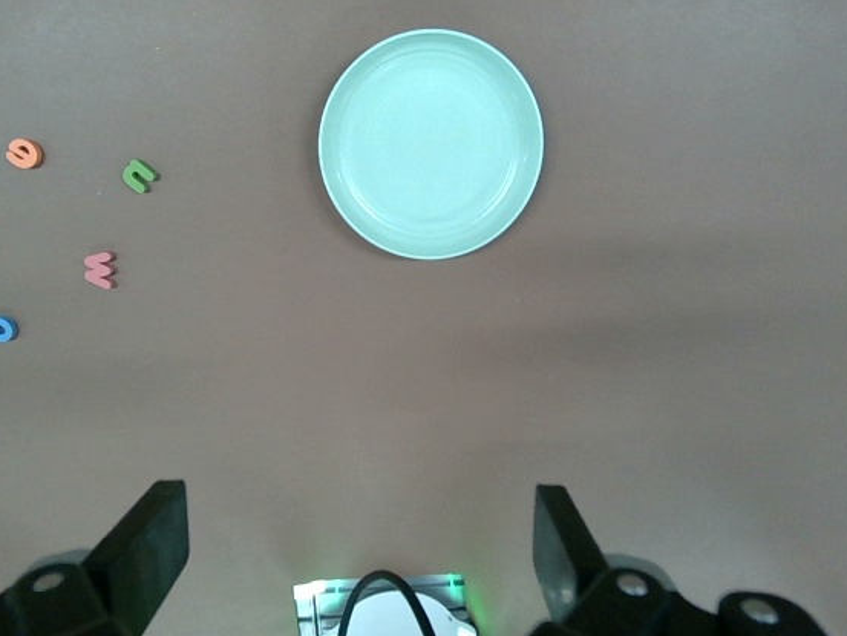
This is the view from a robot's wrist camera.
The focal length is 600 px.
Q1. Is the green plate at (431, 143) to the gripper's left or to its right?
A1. right

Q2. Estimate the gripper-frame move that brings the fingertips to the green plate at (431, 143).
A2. 38 millimetres right, then 142 millimetres up, then 393 millimetres forward.

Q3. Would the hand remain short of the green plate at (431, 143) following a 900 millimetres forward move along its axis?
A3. No.

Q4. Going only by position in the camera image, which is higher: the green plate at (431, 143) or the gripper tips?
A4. The green plate at (431, 143).

